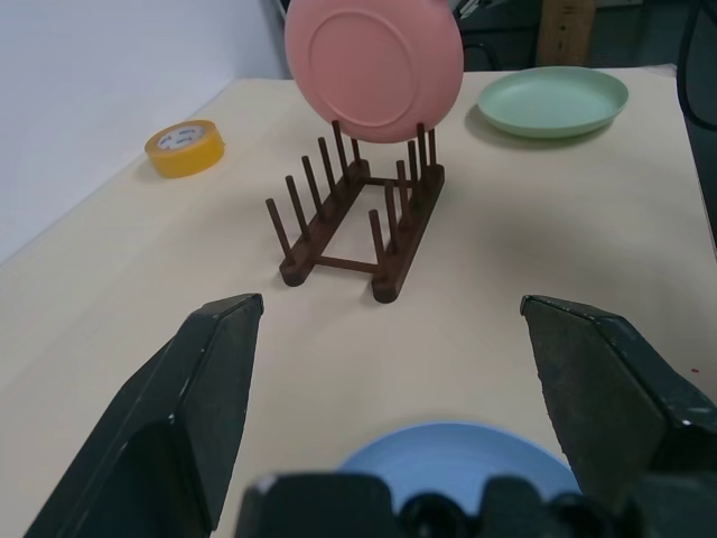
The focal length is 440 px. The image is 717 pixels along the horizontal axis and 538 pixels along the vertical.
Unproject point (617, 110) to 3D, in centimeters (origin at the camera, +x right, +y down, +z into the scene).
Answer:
(31.1, -19.5, 52.3)

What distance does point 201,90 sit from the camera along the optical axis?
78.7 centimetres

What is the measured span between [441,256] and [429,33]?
19.4 centimetres

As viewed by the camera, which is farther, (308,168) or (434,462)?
(308,168)

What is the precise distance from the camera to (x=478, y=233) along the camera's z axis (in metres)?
0.440

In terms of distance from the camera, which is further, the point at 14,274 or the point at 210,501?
the point at 14,274

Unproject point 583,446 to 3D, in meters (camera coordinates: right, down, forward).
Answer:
(0.040, 0.031, 0.078)

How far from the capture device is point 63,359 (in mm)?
410

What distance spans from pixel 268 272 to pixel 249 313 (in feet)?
1.178

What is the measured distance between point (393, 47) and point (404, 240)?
0.167m

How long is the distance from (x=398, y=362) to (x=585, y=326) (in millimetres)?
277

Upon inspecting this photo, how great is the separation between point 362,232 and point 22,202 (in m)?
0.438

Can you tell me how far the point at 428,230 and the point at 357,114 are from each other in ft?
0.441

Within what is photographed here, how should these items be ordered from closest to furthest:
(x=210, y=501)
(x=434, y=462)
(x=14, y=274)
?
1. (x=210, y=501)
2. (x=434, y=462)
3. (x=14, y=274)

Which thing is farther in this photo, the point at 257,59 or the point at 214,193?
the point at 257,59

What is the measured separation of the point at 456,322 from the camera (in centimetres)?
36.8

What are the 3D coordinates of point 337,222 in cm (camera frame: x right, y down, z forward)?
(-2.2, -5.4, 48.4)

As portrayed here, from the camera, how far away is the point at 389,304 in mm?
395

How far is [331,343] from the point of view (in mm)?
374

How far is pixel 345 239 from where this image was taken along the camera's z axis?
470 millimetres

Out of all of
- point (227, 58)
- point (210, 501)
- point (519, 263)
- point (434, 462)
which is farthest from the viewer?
point (227, 58)

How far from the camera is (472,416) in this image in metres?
0.305

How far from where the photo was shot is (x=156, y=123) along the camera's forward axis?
714 mm
